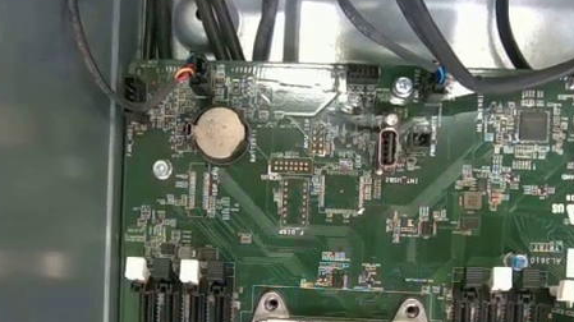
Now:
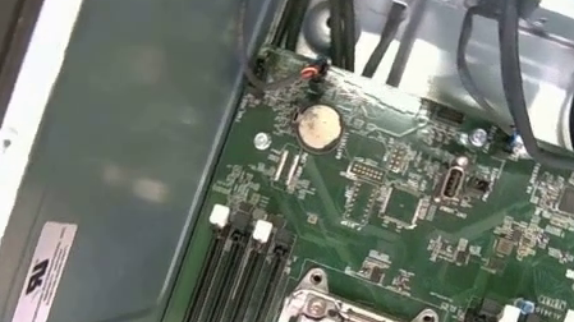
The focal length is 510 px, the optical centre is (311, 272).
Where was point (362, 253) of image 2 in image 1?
[314, 259]
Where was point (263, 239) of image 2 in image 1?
[194, 280]
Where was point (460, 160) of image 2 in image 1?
[389, 119]
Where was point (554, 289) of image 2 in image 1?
[544, 231]
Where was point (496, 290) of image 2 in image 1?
[478, 253]
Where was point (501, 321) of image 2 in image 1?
[494, 287]
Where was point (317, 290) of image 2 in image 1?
[276, 317]
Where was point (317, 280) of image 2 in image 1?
[273, 305]
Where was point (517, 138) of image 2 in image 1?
[444, 74]
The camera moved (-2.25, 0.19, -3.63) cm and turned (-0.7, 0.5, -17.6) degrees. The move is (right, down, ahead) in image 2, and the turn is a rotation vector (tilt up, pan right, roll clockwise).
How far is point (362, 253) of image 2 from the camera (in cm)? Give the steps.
In image 1: (314, 259)
Lens distortion: small
With the camera's turn undone = (314, 259) rotated by (0.7, -0.5, 17.6) degrees = (314, 254)
Shift in x = 314 - 362 = -48 px
Pixels from centre = 314 - 311 = 3 px
Depth = (focal length * move right - pixels from centre * move ahead) / shift = (510 * (-2.25) - 3 * (-3.63)) / (-48) = (-1147.5 - (-10.89)) / (-48) = -1136.61 / (-48) = 23.7 cm
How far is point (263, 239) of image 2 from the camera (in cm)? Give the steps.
In image 1: (194, 280)
Lens distortion: small
With the camera's turn undone = (194, 280) rotated by (0.7, -0.5, 17.6) degrees = (193, 237)
Shift in x = 193 - 263 = -70 px
Pixels from centre = 193 - 311 = -118 px
Depth = (focal length * move right - pixels from centre * move ahead) / shift = (510 * (-2.25) - (-118) * (-3.63)) / (-70) = (-1147.5 - 428.34) / (-70) = -1575.84 / (-70) = 22.5 cm
